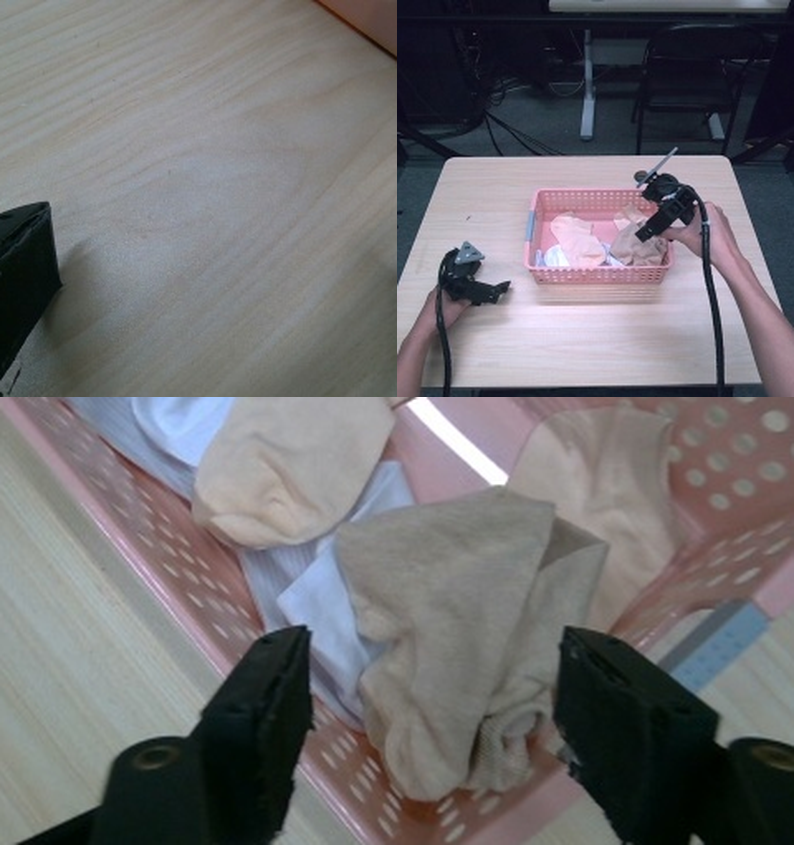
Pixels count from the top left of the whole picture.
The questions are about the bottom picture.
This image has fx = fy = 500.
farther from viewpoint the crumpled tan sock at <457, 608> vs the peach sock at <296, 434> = The peach sock.
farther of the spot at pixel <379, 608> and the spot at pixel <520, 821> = The spot at pixel <379, 608>.
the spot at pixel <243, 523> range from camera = 22.6 centimetres.
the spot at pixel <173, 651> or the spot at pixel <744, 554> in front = The spot at pixel <744, 554>.
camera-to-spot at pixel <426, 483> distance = 25.3 centimetres.
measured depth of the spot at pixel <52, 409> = 21.1 centimetres.
